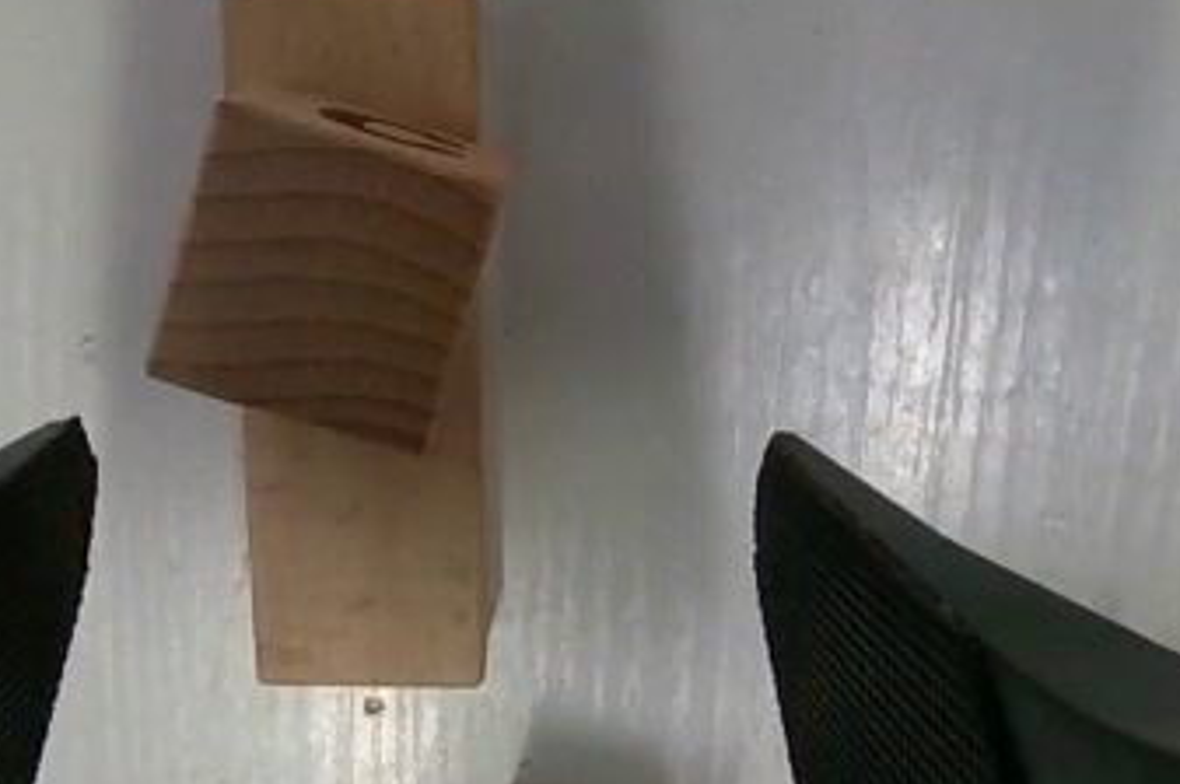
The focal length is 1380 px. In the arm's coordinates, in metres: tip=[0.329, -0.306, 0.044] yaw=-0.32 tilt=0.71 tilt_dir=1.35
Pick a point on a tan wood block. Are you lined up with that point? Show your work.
Tan wood block: pixel (341, 218)
Where the gripper would land if it went straight down: (436, 415)
Gap right in the picture: about -0.006 m
Gap up in the picture: about 0.028 m
Picture right, in the arm's axes = (cos(yaw), sin(yaw)) = (cos(-0.32), sin(-0.32)) = (0.949, -0.315)
Picture up, in the arm's axes = (-sin(yaw), cos(yaw)) = (0.315, 0.949)
Move = gap right * picture right + gap up * picture up = -0.006 * (0.949, -0.315) + 0.028 * (0.315, 0.949) = (0.003, 0.028) m
New position = tip + move = (0.329, -0.306) + (0.003, 0.028) = (0.332, -0.278) m
Length of the move = sqrt(0.003^2 + 0.028^2) = 0.028 m
Lined up (within 0.02 m)? 0.028 >= 0.02, so no
